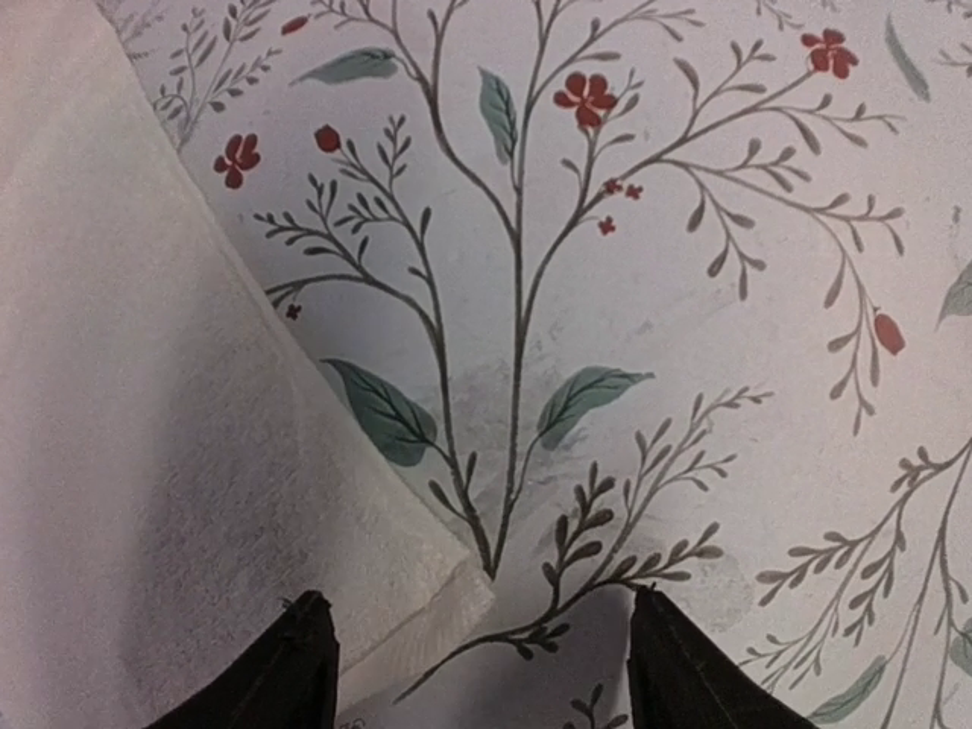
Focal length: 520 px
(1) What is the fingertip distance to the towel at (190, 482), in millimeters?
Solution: approx. 85 millimeters
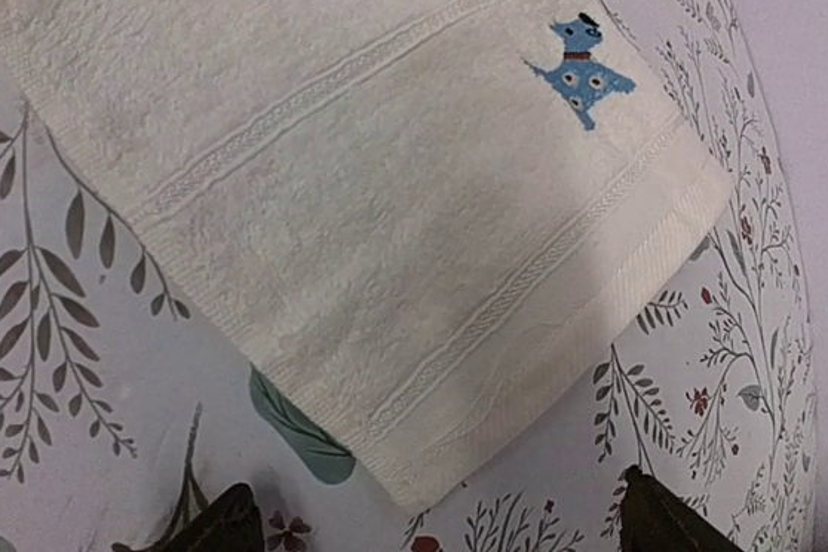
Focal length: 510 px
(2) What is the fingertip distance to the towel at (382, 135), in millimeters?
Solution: approx. 91 millimeters
